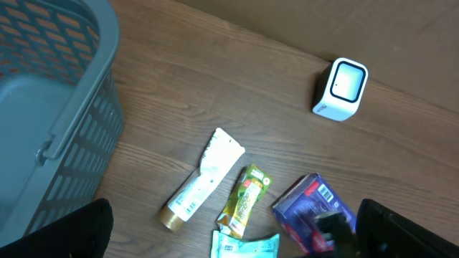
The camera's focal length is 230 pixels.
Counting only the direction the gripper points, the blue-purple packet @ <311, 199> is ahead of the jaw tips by 27.6 centimetres.
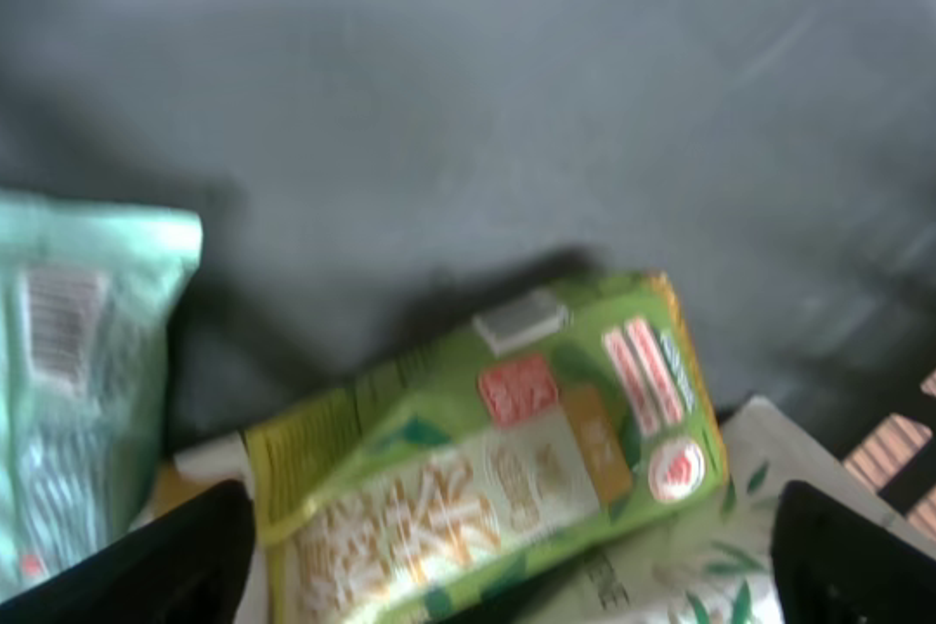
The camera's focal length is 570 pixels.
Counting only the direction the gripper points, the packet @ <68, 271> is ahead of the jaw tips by 5.0 centimetres.
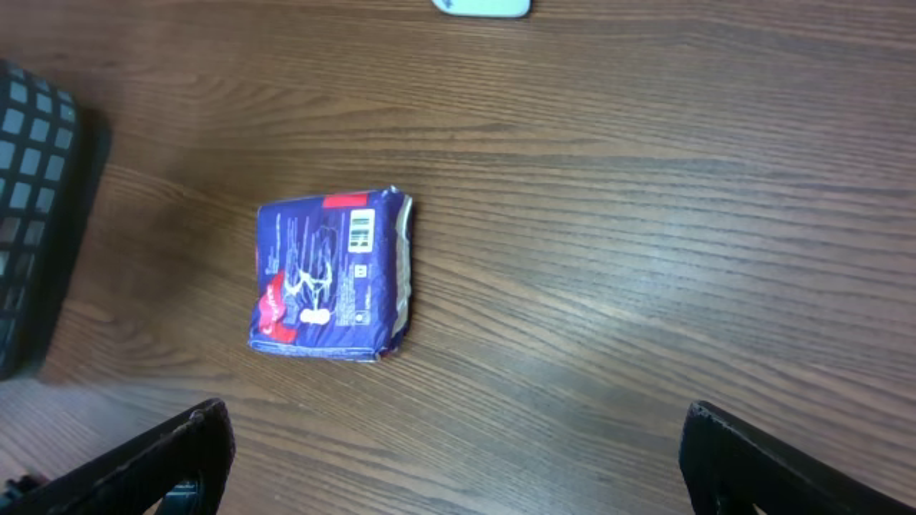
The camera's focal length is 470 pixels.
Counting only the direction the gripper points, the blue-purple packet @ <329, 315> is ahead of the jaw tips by 22.0 centimetres.
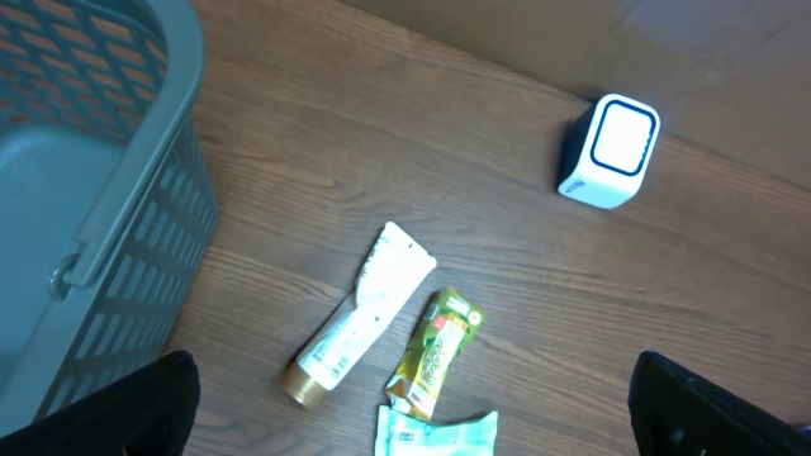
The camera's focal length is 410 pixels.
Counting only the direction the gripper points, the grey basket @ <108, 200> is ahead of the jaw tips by 10.5 centimetres.
